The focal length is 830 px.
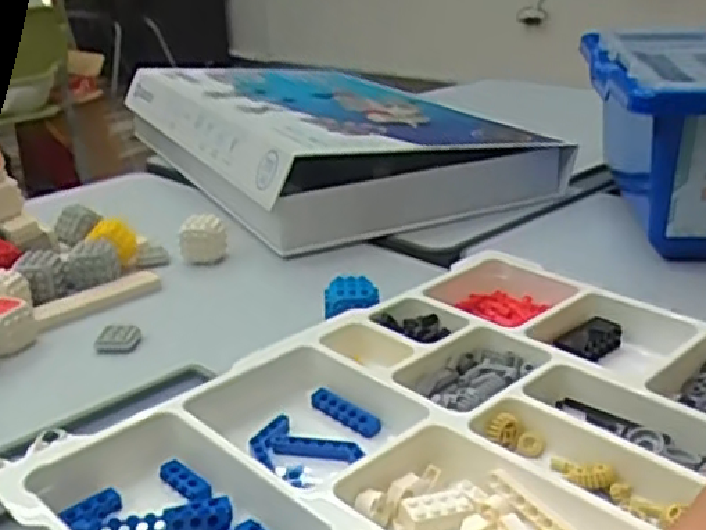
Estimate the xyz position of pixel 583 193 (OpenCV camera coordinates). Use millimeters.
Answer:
(224, -69, 803)

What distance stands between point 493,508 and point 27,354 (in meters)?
0.341

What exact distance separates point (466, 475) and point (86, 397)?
0.803 feet

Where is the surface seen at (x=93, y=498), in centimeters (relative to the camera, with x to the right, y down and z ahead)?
(-12.6, 11.3, 40.2)

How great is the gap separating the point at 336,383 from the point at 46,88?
231.6 centimetres

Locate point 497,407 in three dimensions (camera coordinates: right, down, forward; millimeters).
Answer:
(75, 74, 428)

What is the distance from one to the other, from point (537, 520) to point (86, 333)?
35.0cm

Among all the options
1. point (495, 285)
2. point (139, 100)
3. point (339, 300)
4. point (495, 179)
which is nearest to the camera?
point (339, 300)

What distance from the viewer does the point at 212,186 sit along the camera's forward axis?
0.826 m

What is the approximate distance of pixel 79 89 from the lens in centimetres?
254.8

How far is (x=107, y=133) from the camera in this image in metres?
2.629

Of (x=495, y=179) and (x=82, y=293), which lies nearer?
(x=82, y=293)

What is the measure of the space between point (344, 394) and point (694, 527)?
0.316m

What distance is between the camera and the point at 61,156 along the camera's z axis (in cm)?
272.4

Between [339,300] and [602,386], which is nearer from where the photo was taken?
[602,386]

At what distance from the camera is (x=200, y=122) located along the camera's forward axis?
0.858m

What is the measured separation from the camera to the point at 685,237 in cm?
64.3

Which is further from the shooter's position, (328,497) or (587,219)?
(587,219)

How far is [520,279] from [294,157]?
0.203m

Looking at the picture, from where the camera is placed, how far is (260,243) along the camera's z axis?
711 millimetres

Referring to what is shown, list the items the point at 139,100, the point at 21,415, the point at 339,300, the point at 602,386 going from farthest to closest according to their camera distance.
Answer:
the point at 139,100, the point at 339,300, the point at 21,415, the point at 602,386

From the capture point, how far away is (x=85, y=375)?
535 mm

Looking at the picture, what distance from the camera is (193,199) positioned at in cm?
86.5
